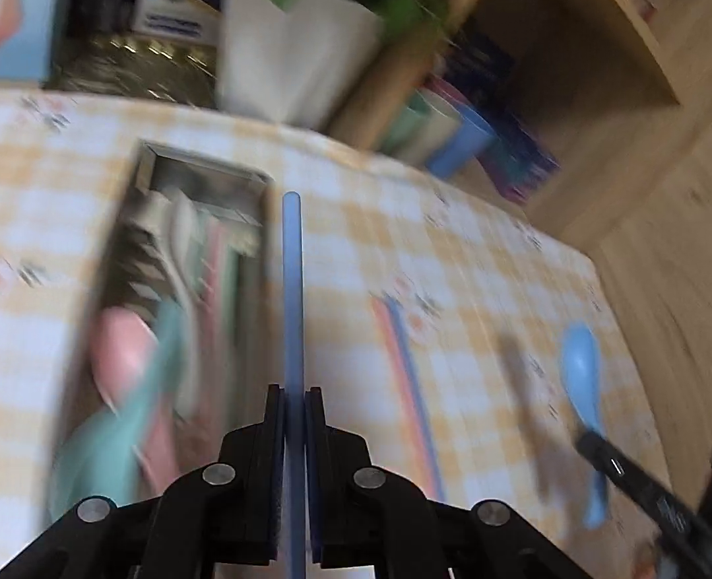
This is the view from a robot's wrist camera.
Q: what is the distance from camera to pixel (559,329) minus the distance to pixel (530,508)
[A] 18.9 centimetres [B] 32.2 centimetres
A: [A] 18.9 centimetres
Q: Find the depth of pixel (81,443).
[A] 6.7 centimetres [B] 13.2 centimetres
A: [B] 13.2 centimetres
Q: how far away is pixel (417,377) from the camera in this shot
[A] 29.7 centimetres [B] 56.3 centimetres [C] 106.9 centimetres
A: [A] 29.7 centimetres
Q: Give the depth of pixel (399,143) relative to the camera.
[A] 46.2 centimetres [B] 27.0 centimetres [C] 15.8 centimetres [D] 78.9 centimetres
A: [A] 46.2 centimetres
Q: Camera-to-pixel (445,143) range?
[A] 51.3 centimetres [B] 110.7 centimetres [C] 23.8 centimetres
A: [A] 51.3 centimetres
